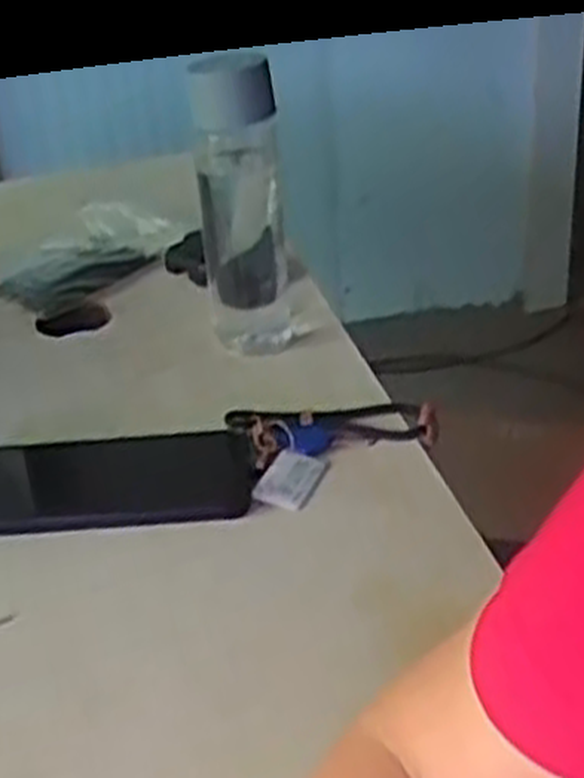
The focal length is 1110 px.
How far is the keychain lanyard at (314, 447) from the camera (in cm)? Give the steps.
Edges: (227, 428), (437, 418)
True size ~ 12.9 cm
Size in the image = sqrt((437 - 227)**2 + (428 - 418)**2) = 210 px
Distance from the camera = focal length * true size / size in the image = 1110 * 12.9 / 210 = 68.2 cm
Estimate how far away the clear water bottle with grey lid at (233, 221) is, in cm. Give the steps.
Edges: (229, 51), (254, 354)
True size ~ 20.7 cm
Size in the image = sqrt((254 - 229)**2 + (354 - 51)**2) = 304 px
Distance from the camera = focal length * true size / size in the image = 1110 * 20.7 / 304 = 75.6 cm
